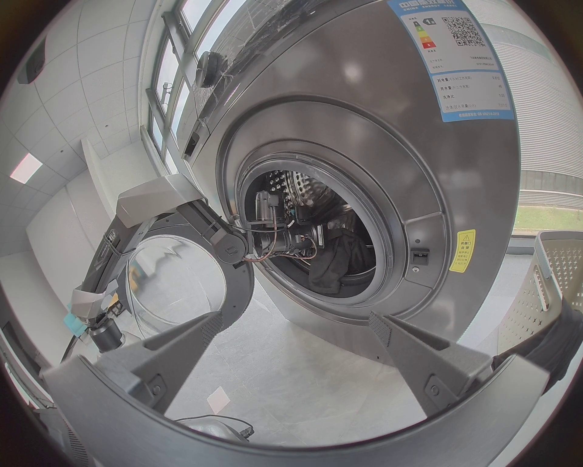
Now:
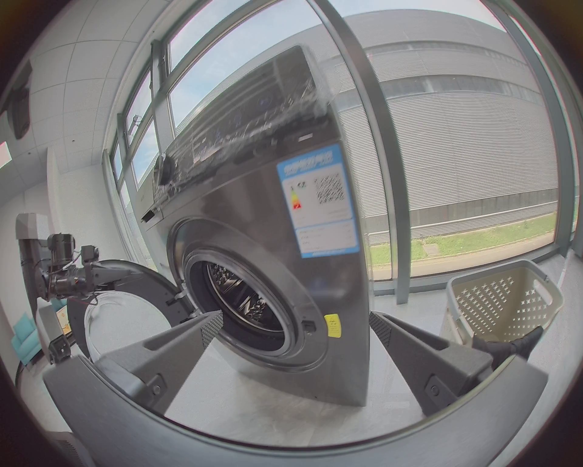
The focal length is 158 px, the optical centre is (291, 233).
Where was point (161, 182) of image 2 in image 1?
[205, 83]
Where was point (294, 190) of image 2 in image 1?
[421, 26]
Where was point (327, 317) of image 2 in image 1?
[460, 236]
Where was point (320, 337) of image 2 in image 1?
[431, 273]
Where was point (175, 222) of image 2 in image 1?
[227, 128]
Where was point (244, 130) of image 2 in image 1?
out of view
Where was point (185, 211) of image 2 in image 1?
[240, 104]
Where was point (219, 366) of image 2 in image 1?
[270, 315]
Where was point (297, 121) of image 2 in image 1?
out of view
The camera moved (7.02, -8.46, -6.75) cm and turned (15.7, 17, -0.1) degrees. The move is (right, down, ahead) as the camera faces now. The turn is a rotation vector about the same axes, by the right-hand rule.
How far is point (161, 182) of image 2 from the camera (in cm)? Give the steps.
Match in image 1: (205, 83)
Lens distortion: too large to triangulate
Estimated depth ≈ 23.2 cm
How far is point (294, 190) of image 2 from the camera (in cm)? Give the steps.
Match in image 1: (421, 26)
Lens distortion: too large to triangulate
Estimated depth ≈ 16.2 cm
